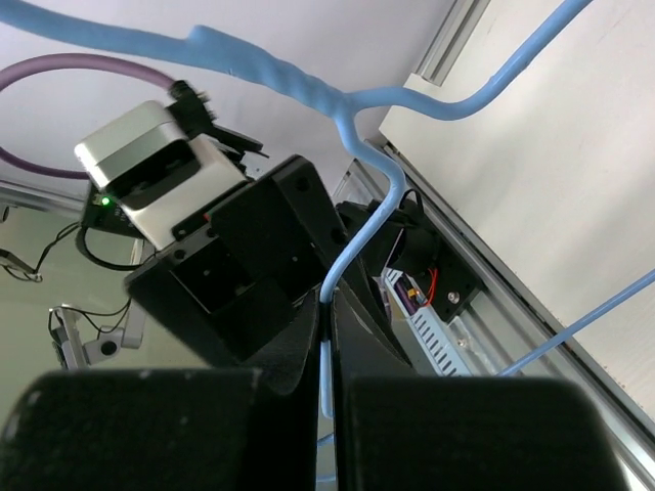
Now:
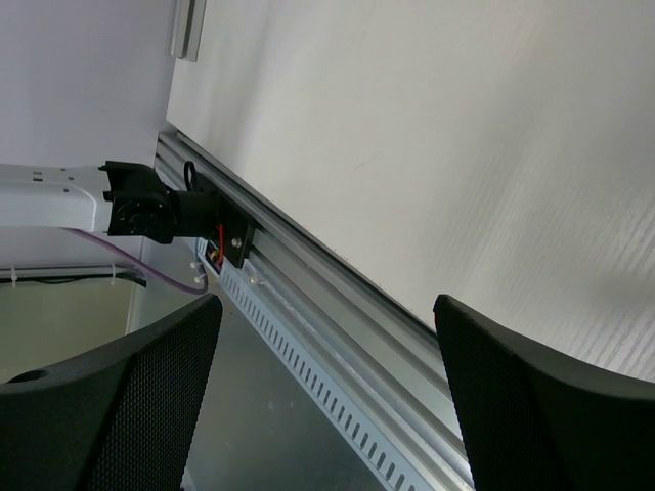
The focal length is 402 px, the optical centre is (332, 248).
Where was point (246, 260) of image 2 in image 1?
[457, 317]
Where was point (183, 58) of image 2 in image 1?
[428, 80]
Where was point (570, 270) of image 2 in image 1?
out of view
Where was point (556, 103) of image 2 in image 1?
out of view
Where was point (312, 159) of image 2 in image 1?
[599, 252]
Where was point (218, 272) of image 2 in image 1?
[410, 312]
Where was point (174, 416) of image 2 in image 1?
on the gripper
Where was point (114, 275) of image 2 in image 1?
hidden
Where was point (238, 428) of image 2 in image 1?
hidden
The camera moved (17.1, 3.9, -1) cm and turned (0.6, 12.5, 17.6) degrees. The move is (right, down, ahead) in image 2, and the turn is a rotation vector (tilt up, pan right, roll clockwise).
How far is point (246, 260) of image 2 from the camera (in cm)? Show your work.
Same point in image 1: (457, 317)
Lens distortion: small
With the camera's turn undone = (457, 317) rotated by (-0.6, -12.5, -17.6) degrees = (382, 292)
Disparity in x = 382 − 246 = 136 px
Pixels from centre = 382 − 332 = 50 px
Depth = (focal length × move right − pixels from centre × move ahead) ÷ disparity = (402 × 17.1 − 50 × (-1)) ÷ 136 = (6874.2 − (-50)) ÷ 136 = 6924.2 ÷ 136 = 50.9 cm
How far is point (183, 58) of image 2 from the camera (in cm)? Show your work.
Same point in image 1: (428, 80)
Lens distortion: small
With the camera's turn undone = (428, 80) rotated by (-0.6, -12.5, -17.6) degrees = (287, 80)
Disparity in x = 287 − 183 = 104 px
Pixels from centre = 287 − 332 = -45 px
Depth = (focal length × move right − pixels from centre × move ahead) ÷ disparity = (402 × 17.1 − (-45) × (-1)) ÷ 104 = (6874.2 − 45) ÷ 104 = 6829.2 ÷ 104 = 65.7 cm
